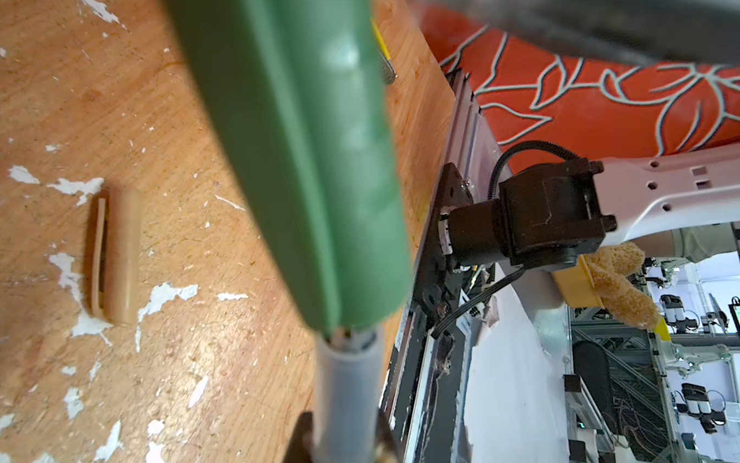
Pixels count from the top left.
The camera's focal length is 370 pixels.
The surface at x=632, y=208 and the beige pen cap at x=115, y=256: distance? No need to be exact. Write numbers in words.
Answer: Thirty-six centimetres
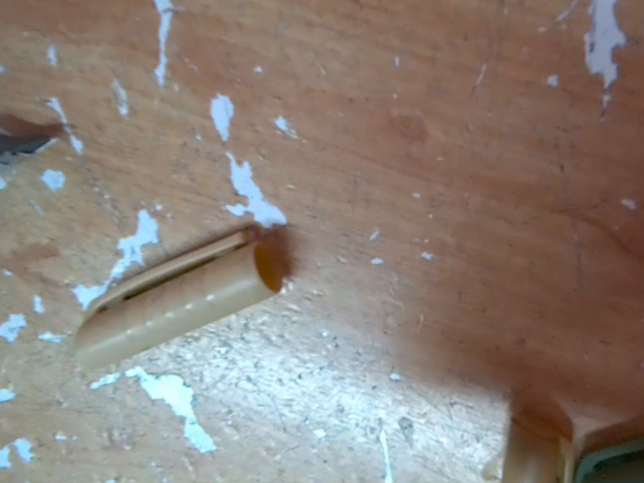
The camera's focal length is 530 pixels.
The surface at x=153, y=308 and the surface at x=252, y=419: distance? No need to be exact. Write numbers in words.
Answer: Four centimetres
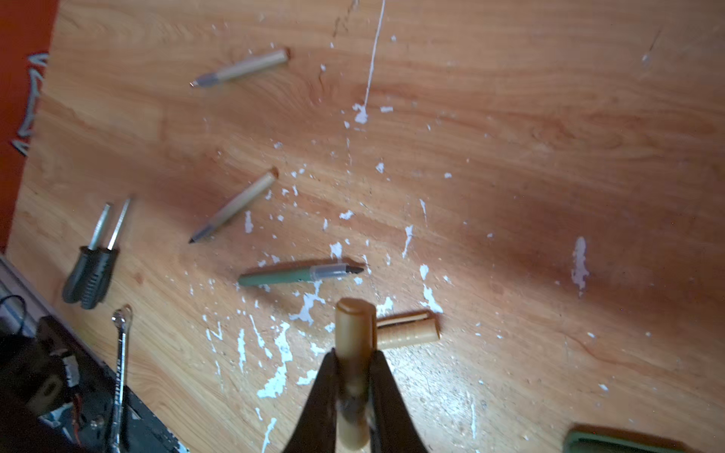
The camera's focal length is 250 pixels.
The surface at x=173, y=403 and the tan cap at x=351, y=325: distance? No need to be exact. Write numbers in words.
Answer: Thirty-one centimetres
